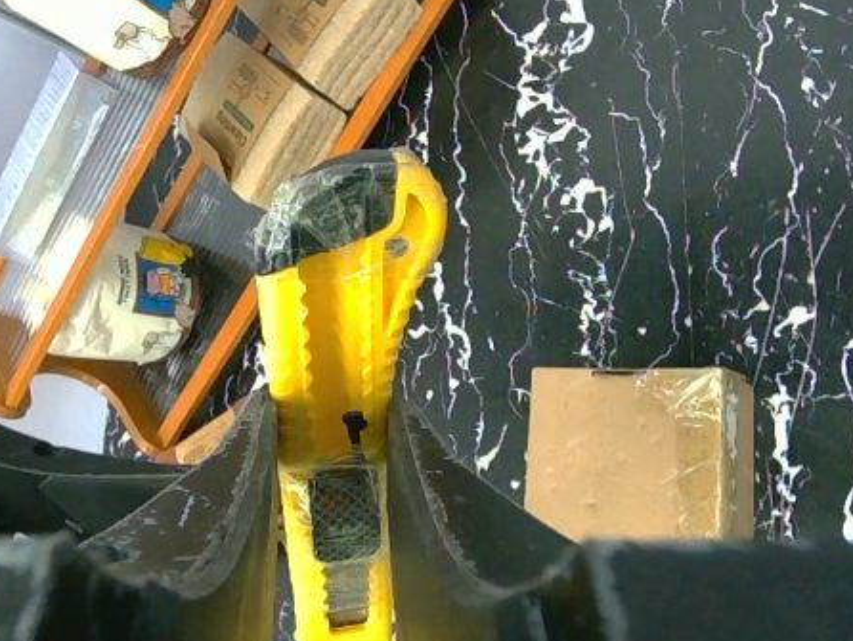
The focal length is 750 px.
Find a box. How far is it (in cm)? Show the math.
Pixel: (635, 452)
Opposite edges: (528, 455), (752, 455)
Span in the image = 752 - 528 = 224 px
True span: about 11.2 cm
Distance = focal length * true span / span in the image = 750 * 11.2 / 224 = 37.5 cm
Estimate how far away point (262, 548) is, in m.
0.088
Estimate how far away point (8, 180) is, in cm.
60.3
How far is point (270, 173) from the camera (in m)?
0.591
